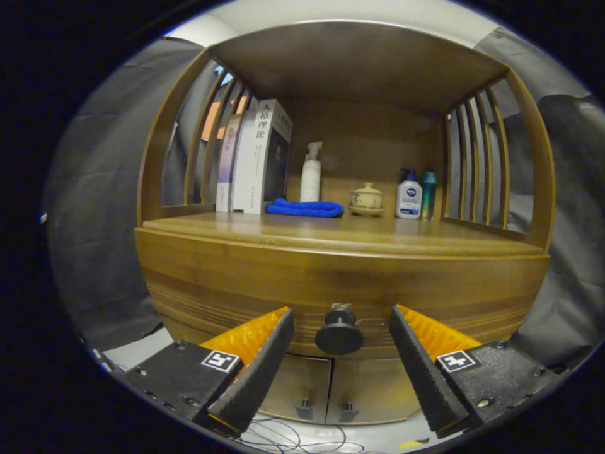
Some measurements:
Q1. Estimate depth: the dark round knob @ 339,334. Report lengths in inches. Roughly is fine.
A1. roughly 5 inches

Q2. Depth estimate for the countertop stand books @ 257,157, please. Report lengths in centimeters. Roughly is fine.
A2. roughly 37 centimeters

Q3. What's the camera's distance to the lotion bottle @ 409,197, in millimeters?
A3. roughly 438 millimeters

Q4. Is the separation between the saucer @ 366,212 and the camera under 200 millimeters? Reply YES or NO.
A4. NO

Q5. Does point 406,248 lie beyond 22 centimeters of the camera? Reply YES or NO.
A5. NO

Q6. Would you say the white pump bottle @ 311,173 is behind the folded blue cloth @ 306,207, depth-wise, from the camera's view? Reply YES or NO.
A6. YES

